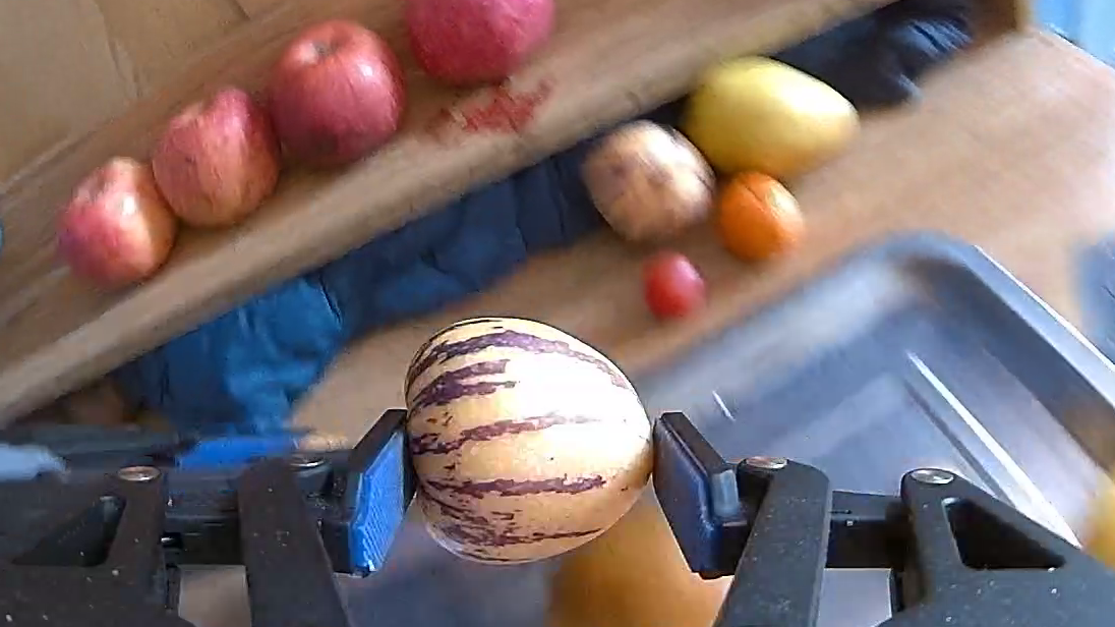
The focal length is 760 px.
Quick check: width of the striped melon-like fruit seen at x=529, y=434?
43mm wide.

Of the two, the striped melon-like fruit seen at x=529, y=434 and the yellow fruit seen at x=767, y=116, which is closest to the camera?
The striped melon-like fruit sits closer.

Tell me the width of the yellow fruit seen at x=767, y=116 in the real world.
The yellow fruit seen at x=767, y=116: about 65mm.

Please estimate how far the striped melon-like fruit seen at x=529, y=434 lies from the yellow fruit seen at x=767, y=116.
Approximately 223mm.

